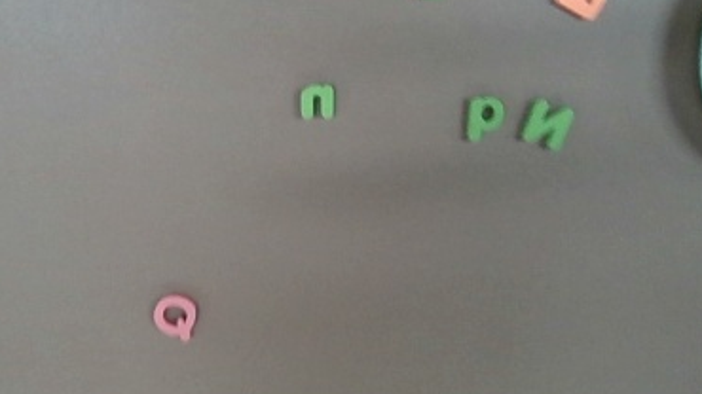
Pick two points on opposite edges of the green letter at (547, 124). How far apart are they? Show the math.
True span ≈ 3.5 cm
Opposite edges: (525, 117), (568, 132)
Span in pixels = √((568 - 525)² + (132 - 117)²) = 46 px
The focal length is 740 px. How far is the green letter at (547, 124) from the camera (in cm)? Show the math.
Distance from the camera = focal length × true span / span in pixels = 740 × 3.5 / 46 = 56.3 cm
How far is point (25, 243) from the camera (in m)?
0.561
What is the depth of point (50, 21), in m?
0.523
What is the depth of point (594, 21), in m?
0.531
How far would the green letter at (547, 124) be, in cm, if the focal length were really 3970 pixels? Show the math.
Distance from the camera = focal length × true span / span in pixels = 3970 × 3.5 / 46 = 302.1 cm
